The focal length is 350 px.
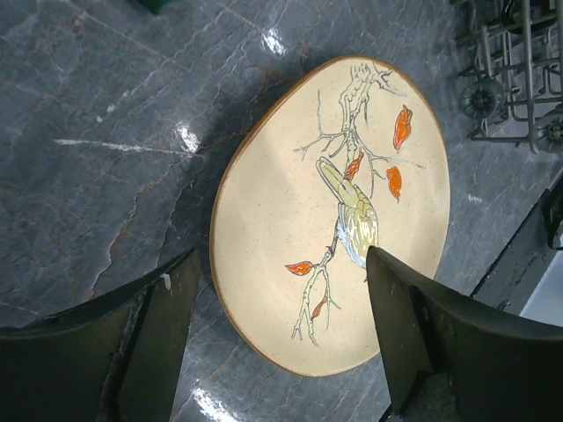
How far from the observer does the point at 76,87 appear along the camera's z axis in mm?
146

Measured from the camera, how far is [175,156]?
0.574 ft

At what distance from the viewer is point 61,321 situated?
2.89 inches

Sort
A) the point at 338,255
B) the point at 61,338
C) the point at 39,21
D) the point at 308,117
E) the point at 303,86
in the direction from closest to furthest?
1. the point at 61,338
2. the point at 39,21
3. the point at 303,86
4. the point at 308,117
5. the point at 338,255

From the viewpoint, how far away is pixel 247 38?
0.19 metres

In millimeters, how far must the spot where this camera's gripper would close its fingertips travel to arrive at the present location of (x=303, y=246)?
71

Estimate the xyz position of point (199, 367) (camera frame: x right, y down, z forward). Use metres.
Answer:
(-0.051, 0.092, 0.202)

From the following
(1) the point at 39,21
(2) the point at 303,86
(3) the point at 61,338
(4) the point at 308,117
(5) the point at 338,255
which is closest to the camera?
(3) the point at 61,338

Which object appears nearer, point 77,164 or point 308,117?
point 77,164

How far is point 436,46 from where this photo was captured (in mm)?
278

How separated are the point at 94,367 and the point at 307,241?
0.529 feet

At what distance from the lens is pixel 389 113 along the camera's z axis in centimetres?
23.6

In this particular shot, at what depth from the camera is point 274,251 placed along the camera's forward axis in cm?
20.5

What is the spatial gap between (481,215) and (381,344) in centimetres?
30.0

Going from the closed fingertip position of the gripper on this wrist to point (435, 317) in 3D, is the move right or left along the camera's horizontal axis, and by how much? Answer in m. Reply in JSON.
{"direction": "right", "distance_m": 0.037}

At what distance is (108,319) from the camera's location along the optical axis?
0.247ft

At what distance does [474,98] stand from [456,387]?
0.893 ft

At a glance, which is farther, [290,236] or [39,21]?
[290,236]

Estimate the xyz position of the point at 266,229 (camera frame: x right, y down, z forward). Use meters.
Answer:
(-0.011, 0.010, 0.200)

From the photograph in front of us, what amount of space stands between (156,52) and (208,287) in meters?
0.12

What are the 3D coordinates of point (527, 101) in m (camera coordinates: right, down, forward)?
(0.188, -0.086, 0.266)

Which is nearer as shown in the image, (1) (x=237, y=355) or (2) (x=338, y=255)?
(1) (x=237, y=355)

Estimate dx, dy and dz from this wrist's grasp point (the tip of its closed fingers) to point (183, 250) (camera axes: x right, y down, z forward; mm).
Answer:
(-54, 2, 36)

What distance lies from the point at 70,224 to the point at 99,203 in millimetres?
15

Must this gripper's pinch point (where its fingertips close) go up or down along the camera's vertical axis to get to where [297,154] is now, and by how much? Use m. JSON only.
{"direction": "up", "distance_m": 0.053}

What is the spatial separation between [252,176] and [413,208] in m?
0.15

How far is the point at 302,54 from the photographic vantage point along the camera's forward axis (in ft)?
0.68
